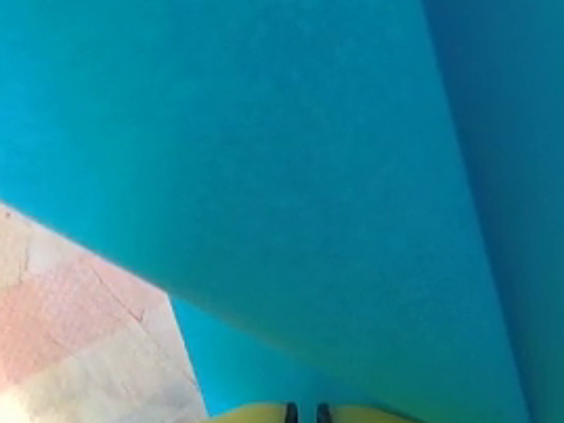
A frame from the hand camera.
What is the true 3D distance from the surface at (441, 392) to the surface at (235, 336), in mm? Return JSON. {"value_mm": 29}
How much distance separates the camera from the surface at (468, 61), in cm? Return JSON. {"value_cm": 6.0}
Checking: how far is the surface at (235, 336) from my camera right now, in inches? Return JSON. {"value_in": 3.9}
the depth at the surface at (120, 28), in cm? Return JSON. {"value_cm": 6.2}
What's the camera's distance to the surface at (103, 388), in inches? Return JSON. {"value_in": 6.5}
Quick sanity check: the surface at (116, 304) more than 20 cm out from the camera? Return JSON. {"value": false}
